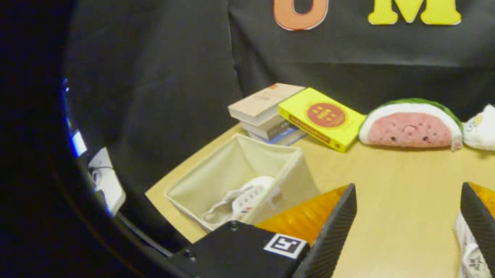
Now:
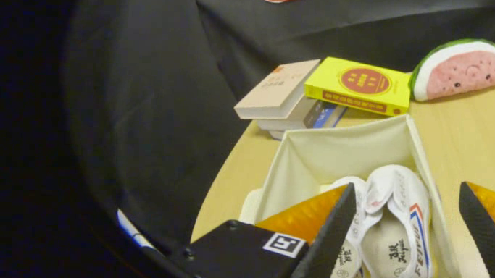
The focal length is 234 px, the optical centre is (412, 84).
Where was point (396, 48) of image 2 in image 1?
[373, 92]
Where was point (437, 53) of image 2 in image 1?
[385, 107]
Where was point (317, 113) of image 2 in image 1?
[281, 129]
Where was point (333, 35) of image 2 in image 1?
[325, 69]
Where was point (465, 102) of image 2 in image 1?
[399, 155]
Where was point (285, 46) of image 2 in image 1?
[288, 68]
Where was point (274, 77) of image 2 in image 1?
[266, 92]
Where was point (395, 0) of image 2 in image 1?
[381, 48]
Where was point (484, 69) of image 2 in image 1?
[422, 131]
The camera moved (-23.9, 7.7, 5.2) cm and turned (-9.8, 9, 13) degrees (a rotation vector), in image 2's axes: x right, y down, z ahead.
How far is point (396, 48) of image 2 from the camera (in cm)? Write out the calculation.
Same point in image 1: (373, 92)
Lens distortion: too large to triangulate
Depth ~ 83.5 cm
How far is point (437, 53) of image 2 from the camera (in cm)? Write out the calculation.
Same point in image 1: (385, 107)
Lens distortion: too large to triangulate
Depth ~ 59.1 cm
